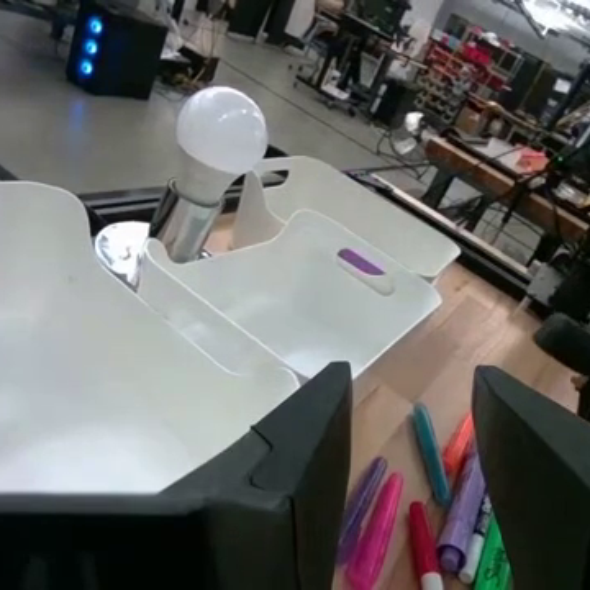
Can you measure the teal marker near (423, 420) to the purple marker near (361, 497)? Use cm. 10
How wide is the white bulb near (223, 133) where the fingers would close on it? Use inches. 2
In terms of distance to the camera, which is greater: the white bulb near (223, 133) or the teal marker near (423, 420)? teal marker
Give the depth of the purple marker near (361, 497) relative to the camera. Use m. 0.31
